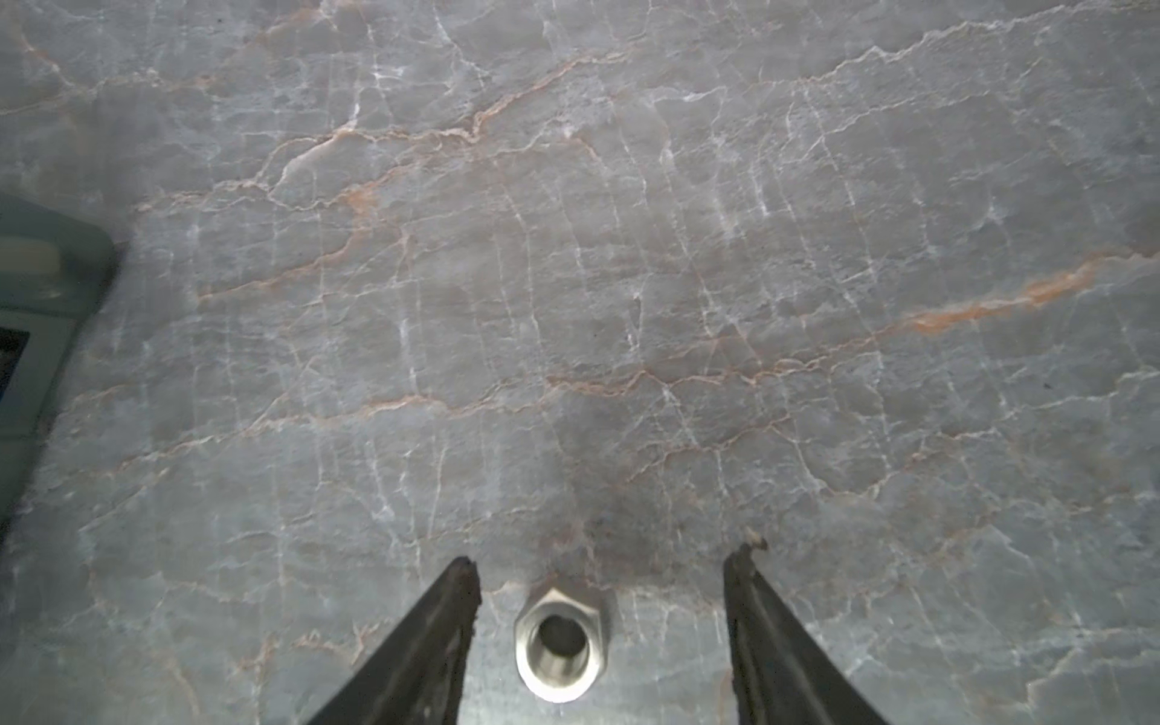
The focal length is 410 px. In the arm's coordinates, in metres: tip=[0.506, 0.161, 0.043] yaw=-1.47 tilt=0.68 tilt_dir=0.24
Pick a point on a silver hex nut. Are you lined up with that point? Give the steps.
Silver hex nut: pixel (559, 644)
Going straight down, the gripper lands at: (603, 551)
Offset right in the picture ≈ -0.013 m
Offset up in the picture ≈ -0.024 m
Picture right, in the arm's axes = (cos(yaw), sin(yaw)) = (cos(-1.47), sin(-1.47)) = (0.101, -0.995)
Picture up, in the arm's axes = (-sin(yaw), cos(yaw)) = (0.995, 0.101)
Move = offset right * picture right + offset up * picture up = -0.013 * (0.101, -0.995) + (-0.024) * (0.995, 0.101) = (-0.025, 0.011) m
New position = tip + move = (0.506, 0.161) + (-0.025, 0.011) = (0.481, 0.172) m
Distance to move = sqrt((-0.025)^2 + 0.011^2) = 0.027 m
Lined up (within 0.02 m)? 0.027 >= 0.02, so no
